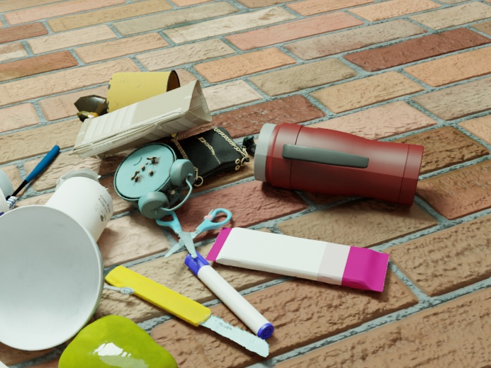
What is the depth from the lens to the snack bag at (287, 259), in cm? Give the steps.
Edges: (214, 242), (385, 272)
Actual size parallel to the image plane ≈ 19.7 cm
Size in pixels = √((385 − 214)² + (272 − 242)²) = 174 px
Focal length ≈ 650 px
Distance from the camera = focal length × actual size ÷ size in pixels = 650 × 19.7 ÷ 174 = 73.6 cm
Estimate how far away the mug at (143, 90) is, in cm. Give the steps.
Edges: (106, 99), (177, 73)
Actual size parallel to the image plane ≈ 11.5 cm
Size in pixels = √((177 − 106)² + (99 − 73)²) = 76 px
Distance from the camera = focal length × actual size ÷ size in pixels = 650 × 11.5 ÷ 76 = 98.4 cm
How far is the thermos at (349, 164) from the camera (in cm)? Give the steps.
Edges: (254, 150), (419, 175)
Actual size parallel to the image plane ≈ 20.9 cm
Size in pixels = √((419 − 254)² + (175 − 150)²) = 167 px
Distance from the camera = focal length × actual size ÷ size in pixels = 650 × 20.9 ÷ 167 = 81.3 cm
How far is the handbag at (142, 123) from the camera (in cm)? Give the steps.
Edges: (73, 149), (206, 100)
Actual size parallel to the image plane ≈ 18.3 cm
Size in pixels = √((206 − 73)² + (149 − 100)²) = 142 px
Distance from the camera = focal length × actual size ÷ size in pixels = 650 × 18.3 ÷ 142 = 83.8 cm
